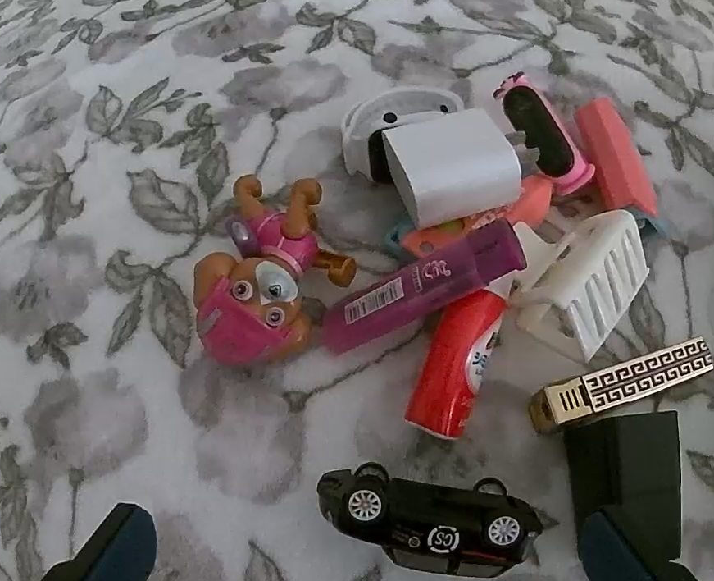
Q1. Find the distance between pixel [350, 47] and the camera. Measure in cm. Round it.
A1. 27 cm

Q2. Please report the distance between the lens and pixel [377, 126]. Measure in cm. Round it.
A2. 20 cm

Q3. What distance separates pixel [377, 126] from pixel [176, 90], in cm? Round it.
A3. 14 cm

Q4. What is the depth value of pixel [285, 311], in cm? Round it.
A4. 18 cm

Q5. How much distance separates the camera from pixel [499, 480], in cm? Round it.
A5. 17 cm

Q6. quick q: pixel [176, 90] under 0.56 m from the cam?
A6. Yes

